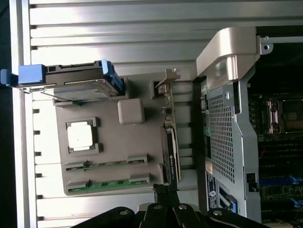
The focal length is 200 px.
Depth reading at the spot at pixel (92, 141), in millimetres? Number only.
360
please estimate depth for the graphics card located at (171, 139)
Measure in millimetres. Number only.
299
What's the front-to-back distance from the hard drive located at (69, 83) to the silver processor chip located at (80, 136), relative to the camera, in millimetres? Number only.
128
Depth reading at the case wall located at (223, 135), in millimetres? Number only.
269
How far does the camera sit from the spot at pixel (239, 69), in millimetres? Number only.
217
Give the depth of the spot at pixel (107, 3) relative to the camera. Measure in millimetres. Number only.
390
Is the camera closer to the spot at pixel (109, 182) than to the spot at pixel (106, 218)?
no
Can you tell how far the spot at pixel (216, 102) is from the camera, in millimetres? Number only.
287
